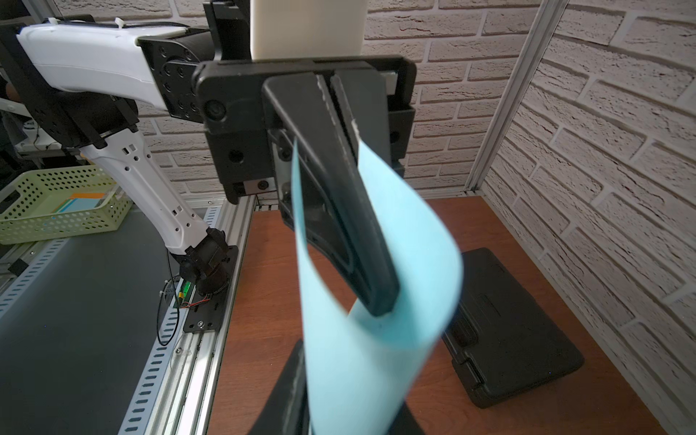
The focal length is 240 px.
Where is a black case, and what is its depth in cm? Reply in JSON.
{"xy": [511, 351], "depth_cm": 39.0}
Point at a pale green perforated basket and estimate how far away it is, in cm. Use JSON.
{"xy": [52, 182], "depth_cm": 74.0}
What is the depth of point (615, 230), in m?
0.450
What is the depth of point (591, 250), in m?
0.491
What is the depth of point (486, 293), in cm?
45.9
